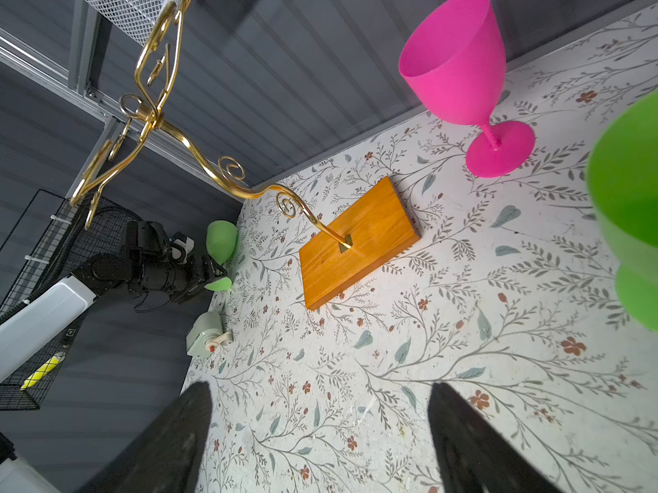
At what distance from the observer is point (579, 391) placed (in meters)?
0.231

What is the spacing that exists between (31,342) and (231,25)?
546 mm

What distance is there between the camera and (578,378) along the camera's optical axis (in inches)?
9.22

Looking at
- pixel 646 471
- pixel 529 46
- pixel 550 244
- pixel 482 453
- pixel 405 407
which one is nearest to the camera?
pixel 482 453

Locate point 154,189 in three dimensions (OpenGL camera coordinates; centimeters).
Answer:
(-48.7, 15.0, -75.2)

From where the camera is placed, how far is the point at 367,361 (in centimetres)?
37.1

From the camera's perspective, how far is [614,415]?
21.5 centimetres

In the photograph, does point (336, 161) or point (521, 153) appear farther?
point (336, 161)

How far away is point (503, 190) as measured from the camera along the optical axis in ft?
1.081

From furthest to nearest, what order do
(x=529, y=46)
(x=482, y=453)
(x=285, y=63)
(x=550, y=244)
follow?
(x=285, y=63)
(x=529, y=46)
(x=550, y=244)
(x=482, y=453)

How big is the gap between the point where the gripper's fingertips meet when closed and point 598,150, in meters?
0.170

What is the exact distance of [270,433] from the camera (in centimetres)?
44.3

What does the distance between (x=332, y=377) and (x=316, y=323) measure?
0.290 feet

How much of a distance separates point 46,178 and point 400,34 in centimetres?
77.8

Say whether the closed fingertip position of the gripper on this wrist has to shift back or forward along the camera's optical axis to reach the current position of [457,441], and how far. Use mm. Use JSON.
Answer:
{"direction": "back", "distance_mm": 17}

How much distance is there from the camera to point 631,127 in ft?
0.447

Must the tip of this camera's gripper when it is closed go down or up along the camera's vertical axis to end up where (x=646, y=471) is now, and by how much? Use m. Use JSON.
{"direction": "down", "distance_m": 0.093}

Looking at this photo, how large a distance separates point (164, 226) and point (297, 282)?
0.476m

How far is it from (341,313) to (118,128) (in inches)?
28.41

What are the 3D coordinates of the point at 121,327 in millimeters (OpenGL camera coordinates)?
(-517, -188, -674)

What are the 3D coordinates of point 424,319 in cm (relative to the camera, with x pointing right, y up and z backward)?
(11.3, -8.2, -33.8)

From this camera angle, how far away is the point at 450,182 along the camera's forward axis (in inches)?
15.04

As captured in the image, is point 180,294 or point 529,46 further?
point 180,294

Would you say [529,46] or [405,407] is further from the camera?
[529,46]

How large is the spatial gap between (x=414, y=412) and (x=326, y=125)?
523mm

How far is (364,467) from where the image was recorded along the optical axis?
325 millimetres

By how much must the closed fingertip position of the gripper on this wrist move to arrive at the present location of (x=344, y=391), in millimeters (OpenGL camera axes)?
(23, -135, -283)
